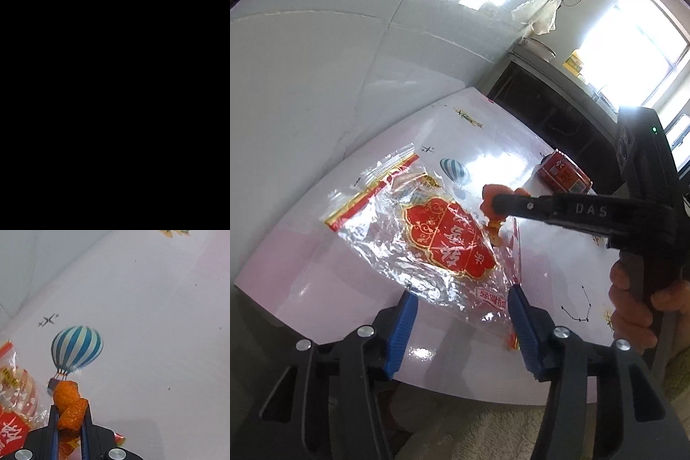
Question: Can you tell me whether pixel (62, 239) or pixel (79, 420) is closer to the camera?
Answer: pixel (79, 420)

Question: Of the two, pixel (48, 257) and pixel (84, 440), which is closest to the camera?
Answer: pixel (84, 440)

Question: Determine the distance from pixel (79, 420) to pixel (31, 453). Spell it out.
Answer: three centimetres

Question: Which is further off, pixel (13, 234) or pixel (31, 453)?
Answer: pixel (13, 234)

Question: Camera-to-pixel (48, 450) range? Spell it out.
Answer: eight centimetres

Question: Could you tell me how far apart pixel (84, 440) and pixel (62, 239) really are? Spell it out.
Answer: twenty-eight centimetres

